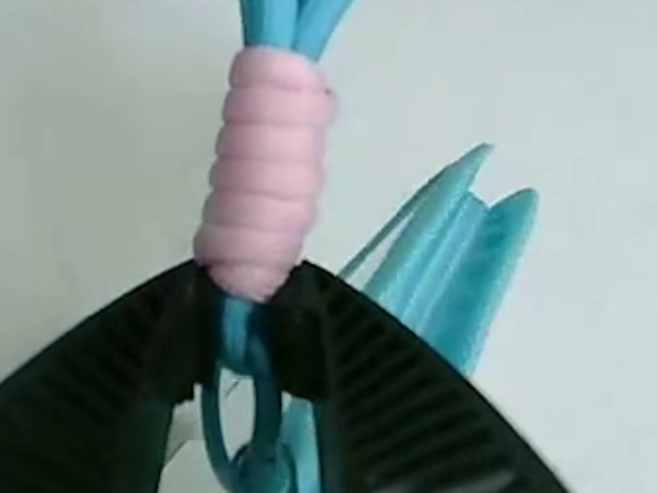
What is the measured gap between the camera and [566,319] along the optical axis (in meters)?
0.36

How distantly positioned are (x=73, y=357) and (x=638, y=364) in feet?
0.96

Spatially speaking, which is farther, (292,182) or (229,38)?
(229,38)

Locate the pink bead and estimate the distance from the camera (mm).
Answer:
(268, 179), 130 mm

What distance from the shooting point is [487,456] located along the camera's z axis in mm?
96

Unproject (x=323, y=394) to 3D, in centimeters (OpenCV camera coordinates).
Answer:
(-0.1, 1.8, 10.9)

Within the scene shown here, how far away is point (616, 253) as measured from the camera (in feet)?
1.22

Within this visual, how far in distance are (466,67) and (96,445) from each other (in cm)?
32.8

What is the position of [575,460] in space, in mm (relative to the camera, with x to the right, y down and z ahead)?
(92, 79, 344)

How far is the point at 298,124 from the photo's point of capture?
0.429ft

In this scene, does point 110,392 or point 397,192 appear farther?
point 397,192

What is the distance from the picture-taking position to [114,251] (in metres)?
0.36

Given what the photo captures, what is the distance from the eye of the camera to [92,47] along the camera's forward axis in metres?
0.39

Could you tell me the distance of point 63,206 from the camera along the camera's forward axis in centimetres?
36.6

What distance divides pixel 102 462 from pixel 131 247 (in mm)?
275

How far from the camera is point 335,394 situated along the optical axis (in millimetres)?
106

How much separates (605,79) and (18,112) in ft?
0.86
